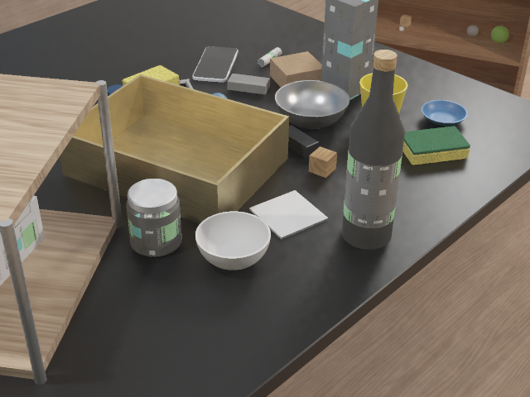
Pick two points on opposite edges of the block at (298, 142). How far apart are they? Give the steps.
Actual size ~ 5.4 cm
Endpoints: (288, 135), (313, 151)
Apparent size = sqrt((313 - 288)**2 + (151 - 135)**2) = 30 px
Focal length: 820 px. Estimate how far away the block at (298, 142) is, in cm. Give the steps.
Depth = focal length * actual size / apparent size = 820 * 5.4 / 30 = 147.6 cm
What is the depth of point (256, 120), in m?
1.41
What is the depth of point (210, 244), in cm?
121.5
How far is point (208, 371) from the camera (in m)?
1.03
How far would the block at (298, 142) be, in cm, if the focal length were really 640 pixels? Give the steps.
Depth = focal length * actual size / apparent size = 640 * 5.4 / 30 = 115.2 cm
